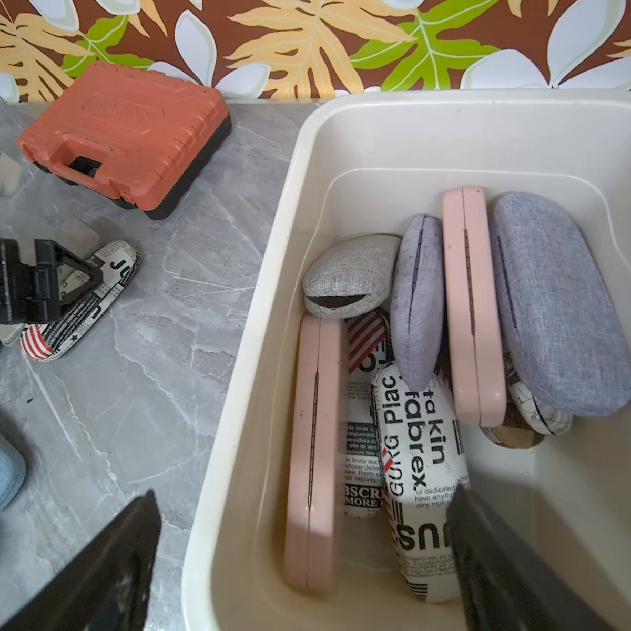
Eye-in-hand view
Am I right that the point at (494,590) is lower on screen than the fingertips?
Yes.
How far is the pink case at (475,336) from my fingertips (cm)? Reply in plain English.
Straight-line range from the fingertips to the pink case at (475,336): 17.7 cm.
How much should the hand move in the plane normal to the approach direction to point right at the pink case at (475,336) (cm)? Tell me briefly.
The gripper should go 11.4 cm right and 2.4 cm down.
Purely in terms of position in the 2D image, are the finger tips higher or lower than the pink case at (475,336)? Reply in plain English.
The finger tips are lower in the 2D image.
